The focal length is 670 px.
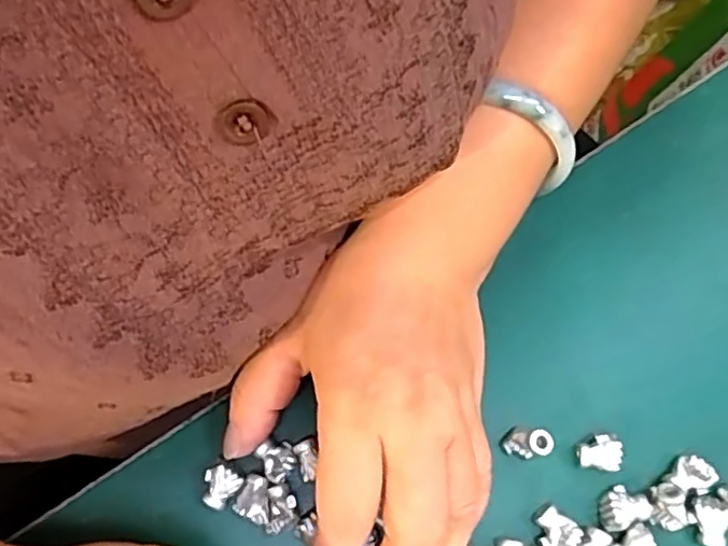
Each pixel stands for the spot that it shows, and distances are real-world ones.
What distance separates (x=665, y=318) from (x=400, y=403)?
143 millimetres

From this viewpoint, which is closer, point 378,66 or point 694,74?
point 378,66

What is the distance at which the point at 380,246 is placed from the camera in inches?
9.60

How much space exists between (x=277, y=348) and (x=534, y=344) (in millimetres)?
113

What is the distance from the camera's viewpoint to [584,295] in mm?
300

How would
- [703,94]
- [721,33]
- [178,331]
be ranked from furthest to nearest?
[721,33] → [703,94] → [178,331]

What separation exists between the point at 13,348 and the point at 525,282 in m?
0.207

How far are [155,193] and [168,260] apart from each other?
2.0 cm

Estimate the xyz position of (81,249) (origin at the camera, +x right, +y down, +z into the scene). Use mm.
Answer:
(-73, -6, 171)

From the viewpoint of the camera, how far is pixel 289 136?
0.181 metres

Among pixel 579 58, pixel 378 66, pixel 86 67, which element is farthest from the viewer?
pixel 579 58

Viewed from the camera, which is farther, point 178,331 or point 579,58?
point 579,58

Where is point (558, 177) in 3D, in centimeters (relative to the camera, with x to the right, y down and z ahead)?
(7.9, -3.9, 27.4)

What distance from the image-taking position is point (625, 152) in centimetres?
31.6

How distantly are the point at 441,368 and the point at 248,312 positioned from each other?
7.1cm

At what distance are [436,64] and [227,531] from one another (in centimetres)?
19.2

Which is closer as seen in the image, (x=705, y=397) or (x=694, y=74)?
(x=705, y=397)

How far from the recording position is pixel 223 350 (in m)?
0.218

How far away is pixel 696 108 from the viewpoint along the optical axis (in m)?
0.327

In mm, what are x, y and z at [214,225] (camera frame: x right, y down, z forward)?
(-42, -13, 188)

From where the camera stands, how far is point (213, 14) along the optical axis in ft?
0.525

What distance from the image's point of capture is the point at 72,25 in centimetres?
15.2

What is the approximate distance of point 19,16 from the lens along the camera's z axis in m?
0.148
